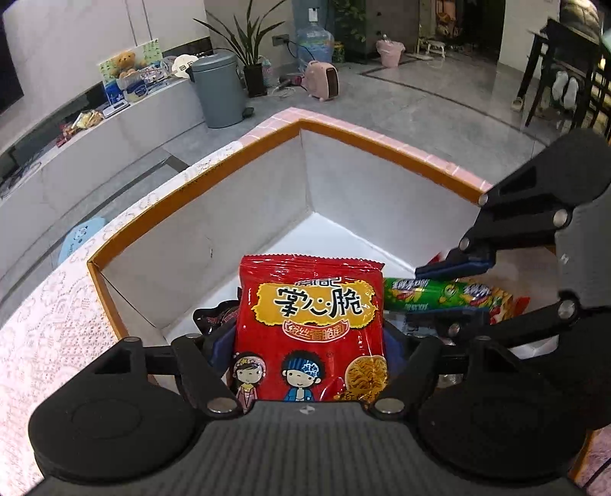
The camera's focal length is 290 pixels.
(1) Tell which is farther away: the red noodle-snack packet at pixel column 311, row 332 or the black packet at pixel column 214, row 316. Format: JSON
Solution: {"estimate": "black packet"}
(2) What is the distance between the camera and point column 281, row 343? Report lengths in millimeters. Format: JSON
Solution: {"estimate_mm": 118}
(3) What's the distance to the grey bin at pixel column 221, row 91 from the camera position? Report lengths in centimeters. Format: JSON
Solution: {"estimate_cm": 121.8}
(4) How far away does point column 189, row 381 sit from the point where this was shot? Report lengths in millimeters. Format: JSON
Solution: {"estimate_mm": 69}
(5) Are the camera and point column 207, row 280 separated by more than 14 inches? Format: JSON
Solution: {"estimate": false}
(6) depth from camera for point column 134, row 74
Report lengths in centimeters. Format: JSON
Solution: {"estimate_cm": 107.2}
